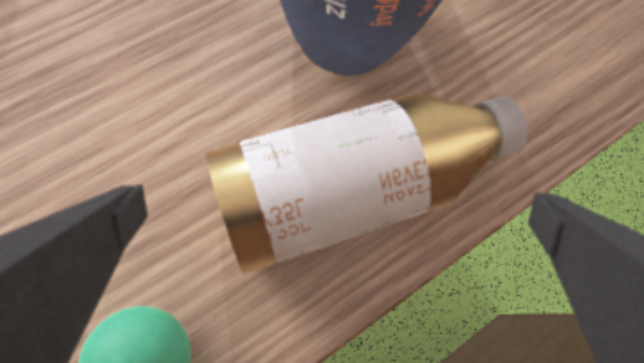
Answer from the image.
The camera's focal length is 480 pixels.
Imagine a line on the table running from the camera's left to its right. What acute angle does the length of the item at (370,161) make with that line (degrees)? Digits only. 19
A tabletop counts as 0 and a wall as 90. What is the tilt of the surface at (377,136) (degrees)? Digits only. 12
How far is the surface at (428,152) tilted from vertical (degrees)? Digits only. 74
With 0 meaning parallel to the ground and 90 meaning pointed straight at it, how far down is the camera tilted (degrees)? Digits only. 74
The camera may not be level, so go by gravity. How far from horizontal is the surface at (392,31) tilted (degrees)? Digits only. 84
